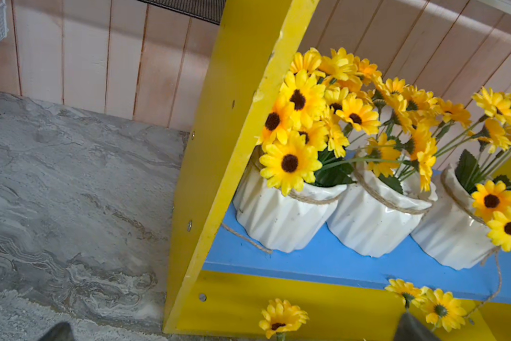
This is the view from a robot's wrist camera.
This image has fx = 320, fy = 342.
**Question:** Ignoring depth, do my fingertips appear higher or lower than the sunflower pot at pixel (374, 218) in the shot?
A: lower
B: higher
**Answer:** A

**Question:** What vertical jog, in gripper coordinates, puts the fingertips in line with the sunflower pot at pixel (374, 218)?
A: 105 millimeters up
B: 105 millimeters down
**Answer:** B

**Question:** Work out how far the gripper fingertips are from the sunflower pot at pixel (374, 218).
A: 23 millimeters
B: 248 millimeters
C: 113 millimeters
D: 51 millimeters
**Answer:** B

